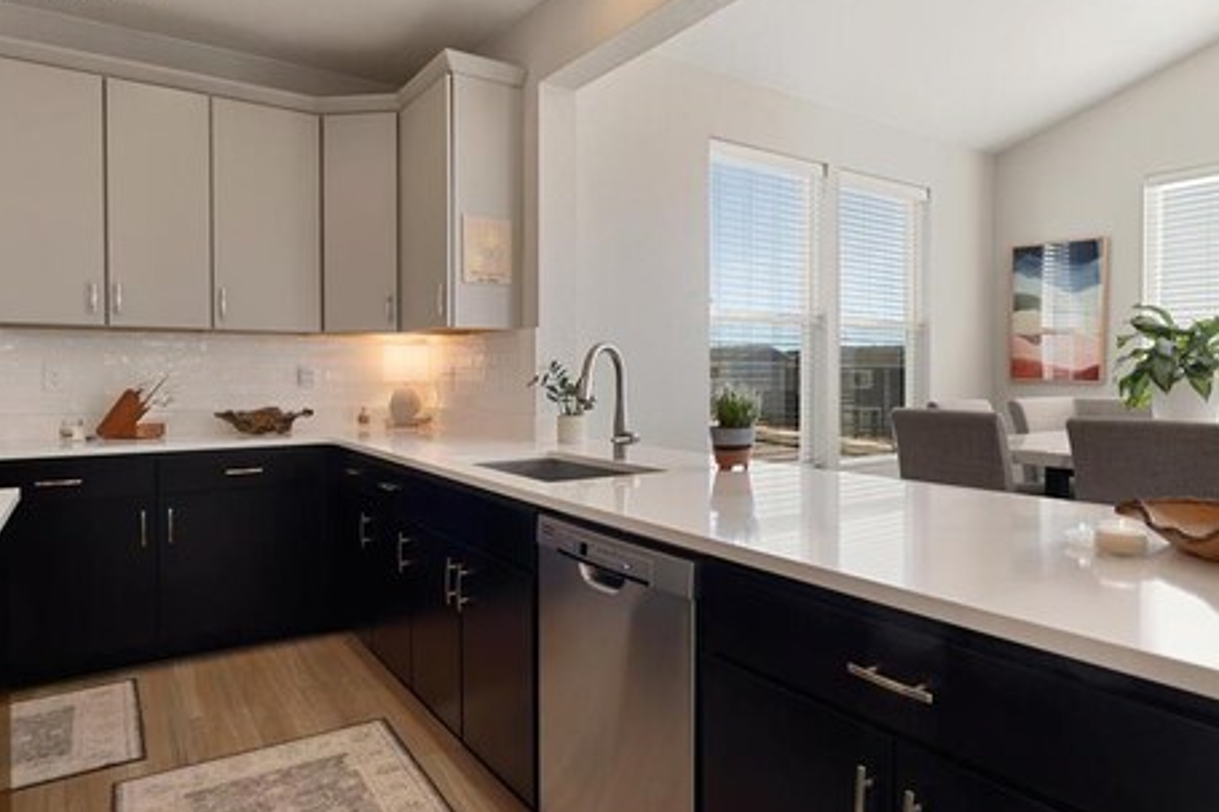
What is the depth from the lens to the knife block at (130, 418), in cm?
330.5
